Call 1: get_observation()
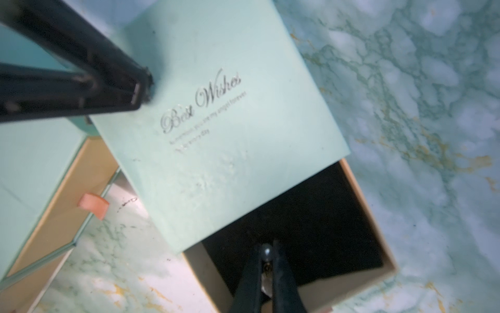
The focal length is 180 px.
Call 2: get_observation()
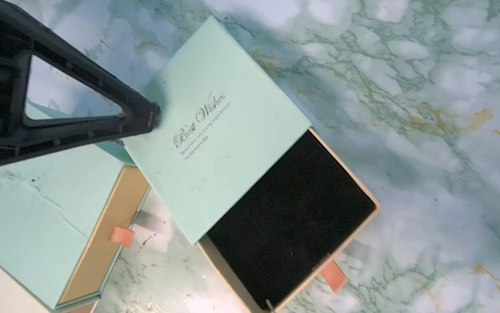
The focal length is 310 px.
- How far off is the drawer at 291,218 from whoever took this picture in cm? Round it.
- 17 centimeters
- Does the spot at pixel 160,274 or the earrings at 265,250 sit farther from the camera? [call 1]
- the spot at pixel 160,274
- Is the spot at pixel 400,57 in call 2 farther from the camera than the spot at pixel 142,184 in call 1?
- yes
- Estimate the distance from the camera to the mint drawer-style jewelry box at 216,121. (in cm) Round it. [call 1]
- 8 centimeters
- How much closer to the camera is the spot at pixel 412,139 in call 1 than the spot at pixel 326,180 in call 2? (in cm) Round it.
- 6 centimeters
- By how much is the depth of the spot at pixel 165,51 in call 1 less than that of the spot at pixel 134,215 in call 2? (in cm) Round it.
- 15 centimeters
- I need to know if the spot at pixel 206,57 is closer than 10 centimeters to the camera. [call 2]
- no
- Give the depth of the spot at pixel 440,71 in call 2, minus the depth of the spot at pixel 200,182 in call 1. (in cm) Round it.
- 10 centimeters
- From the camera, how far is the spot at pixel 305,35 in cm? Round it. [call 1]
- 10 centimeters
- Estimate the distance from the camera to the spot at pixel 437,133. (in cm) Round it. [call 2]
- 18 centimeters
